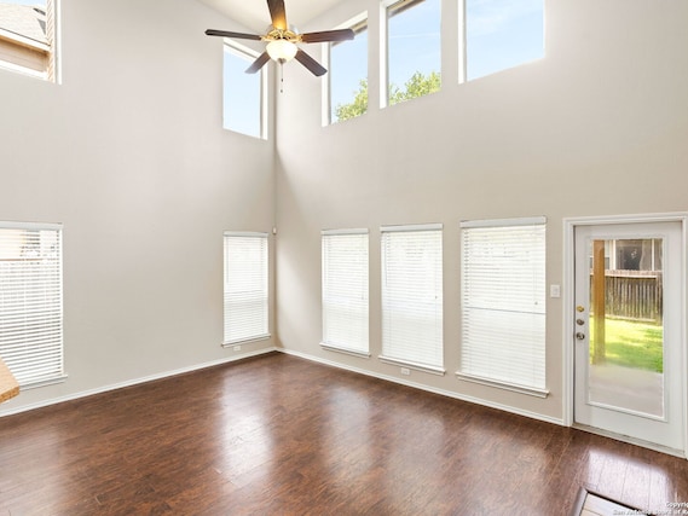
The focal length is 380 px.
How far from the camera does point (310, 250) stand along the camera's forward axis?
6.04 meters

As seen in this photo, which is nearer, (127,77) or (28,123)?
(28,123)

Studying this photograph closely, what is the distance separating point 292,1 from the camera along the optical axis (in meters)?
5.57

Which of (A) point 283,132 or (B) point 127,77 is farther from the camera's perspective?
(A) point 283,132

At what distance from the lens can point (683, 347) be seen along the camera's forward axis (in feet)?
10.7

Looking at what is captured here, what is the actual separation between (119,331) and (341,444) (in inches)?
125

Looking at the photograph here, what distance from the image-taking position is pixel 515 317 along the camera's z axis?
413 cm

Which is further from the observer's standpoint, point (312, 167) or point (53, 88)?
point (312, 167)

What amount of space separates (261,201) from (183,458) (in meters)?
4.15

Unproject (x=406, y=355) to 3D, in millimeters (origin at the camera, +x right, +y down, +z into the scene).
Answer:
(817, 1285, 5003)

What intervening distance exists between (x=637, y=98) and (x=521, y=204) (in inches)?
50.0

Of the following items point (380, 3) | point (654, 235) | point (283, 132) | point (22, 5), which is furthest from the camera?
point (283, 132)

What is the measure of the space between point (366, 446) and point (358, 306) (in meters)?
2.37

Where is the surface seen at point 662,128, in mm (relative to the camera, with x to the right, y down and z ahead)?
(2711, -1105, 3349)

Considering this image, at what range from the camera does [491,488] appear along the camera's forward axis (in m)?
2.80

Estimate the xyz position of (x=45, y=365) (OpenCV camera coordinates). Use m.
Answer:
(-3.35, 1.21, 4.11)

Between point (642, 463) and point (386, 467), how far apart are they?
2.08m

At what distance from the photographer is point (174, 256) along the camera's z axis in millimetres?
5199

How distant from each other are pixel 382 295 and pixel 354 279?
1.75 feet

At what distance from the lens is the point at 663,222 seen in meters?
3.38

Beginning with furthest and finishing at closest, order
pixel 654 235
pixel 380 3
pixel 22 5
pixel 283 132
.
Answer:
1. pixel 283 132
2. pixel 380 3
3. pixel 22 5
4. pixel 654 235

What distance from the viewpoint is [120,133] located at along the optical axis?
466 cm

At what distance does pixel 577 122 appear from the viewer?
12.3 ft
